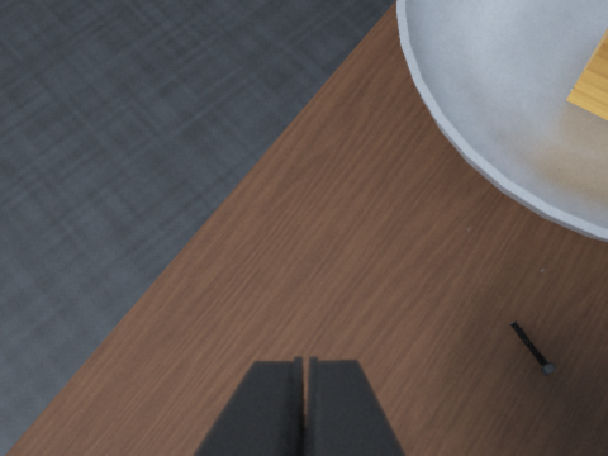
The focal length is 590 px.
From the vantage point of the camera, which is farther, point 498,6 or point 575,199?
point 498,6

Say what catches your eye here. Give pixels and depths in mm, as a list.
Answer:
- bolt [540,357]: 193 mm
- bowl [556,141]: 222 mm

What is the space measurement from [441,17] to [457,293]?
106 millimetres

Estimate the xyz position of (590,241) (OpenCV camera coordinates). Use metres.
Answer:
(0.104, 0.005, 0.211)

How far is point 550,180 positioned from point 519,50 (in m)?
0.062

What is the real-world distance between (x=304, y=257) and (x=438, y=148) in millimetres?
68

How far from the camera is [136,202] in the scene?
225 mm

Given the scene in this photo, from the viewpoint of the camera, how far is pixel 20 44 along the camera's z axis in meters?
0.254

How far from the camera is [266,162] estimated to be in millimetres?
228

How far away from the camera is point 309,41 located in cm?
25.0

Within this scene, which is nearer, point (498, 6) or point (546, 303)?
point (546, 303)

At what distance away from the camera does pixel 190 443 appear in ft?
0.628

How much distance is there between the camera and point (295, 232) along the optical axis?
0.711 ft

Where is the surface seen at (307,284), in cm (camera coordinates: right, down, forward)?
(0.1, 2.0, 20.9)

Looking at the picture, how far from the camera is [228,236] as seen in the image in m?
0.217

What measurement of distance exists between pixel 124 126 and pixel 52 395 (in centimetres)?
10.4

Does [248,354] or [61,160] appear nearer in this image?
[248,354]

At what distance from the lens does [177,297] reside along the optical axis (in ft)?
0.688
